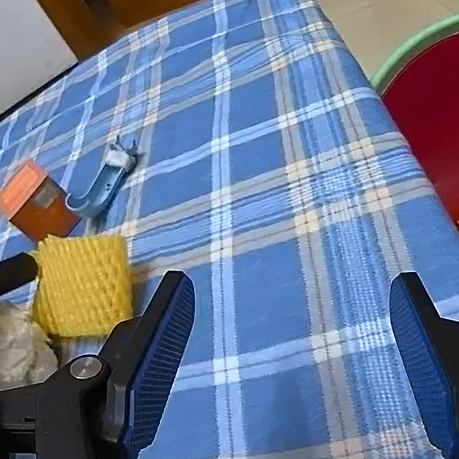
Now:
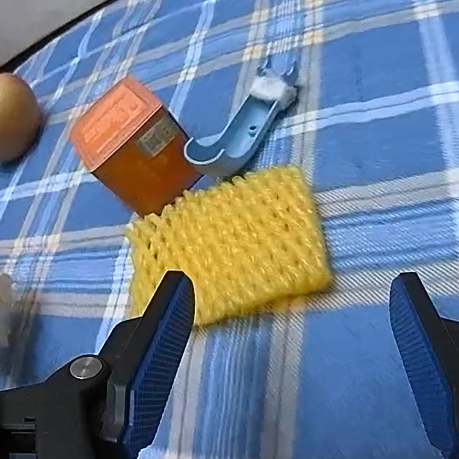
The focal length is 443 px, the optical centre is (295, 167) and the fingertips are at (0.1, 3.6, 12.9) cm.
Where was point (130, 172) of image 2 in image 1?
[33, 220]
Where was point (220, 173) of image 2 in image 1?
[89, 215]
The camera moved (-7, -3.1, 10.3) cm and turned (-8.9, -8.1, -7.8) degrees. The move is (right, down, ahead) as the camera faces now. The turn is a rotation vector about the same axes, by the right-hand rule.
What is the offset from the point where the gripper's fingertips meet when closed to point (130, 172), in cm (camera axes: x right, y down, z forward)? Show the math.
Same point in image 1: (33, 220)
Lens distortion: too large to triangulate
Depth ≈ 18.4 cm
Right of the camera ≈ -7.2 cm
Down from the camera ≈ 0.2 cm
From the fingertips = (right, down, depth) - fingertips = (-7.2, 0.2, 18.4) - (0.1, 3.6, 12.9) = (-7.3, -3.4, 5.5) cm
Between the fingers? no
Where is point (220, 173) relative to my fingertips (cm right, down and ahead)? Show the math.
Same point in image 1: (89, 215)
Lens distortion: too large to triangulate
Depth ≈ 19.2 cm
Right of the camera = (x - centre x) * depth / focal length = (220 - 295) * 19.2 / 443 = -3.3 cm
Down from the camera = (y - centre y) * depth / focal length = (173 - 167) * 19.2 / 443 = 0.3 cm
From the fingertips = (right, down, depth) - fingertips = (-3.3, 0.3, 19.2) - (0.1, 3.6, 12.9) = (-3.4, -3.3, 6.3) cm
Between the fingers? no
